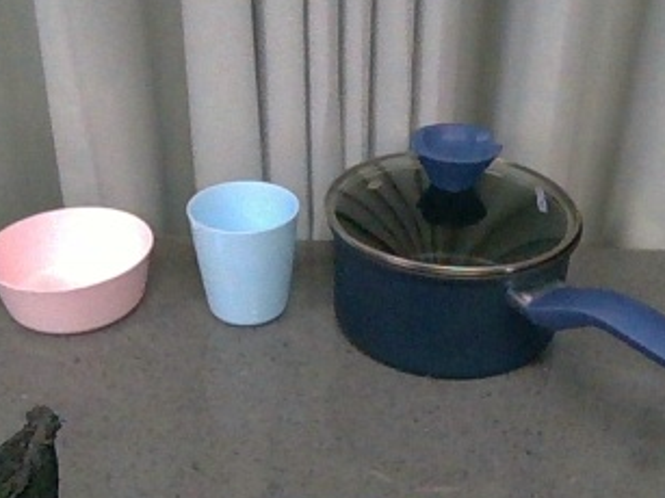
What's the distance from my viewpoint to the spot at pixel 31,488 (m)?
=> 0.091 m.
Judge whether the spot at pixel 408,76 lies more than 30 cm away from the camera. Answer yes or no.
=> Yes.
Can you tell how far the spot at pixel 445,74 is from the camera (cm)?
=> 64.7 cm.
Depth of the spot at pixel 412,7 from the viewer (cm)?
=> 62.0 cm.
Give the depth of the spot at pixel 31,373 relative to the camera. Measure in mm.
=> 561 mm.
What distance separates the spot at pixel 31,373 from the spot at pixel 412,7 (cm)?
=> 36.4 cm.
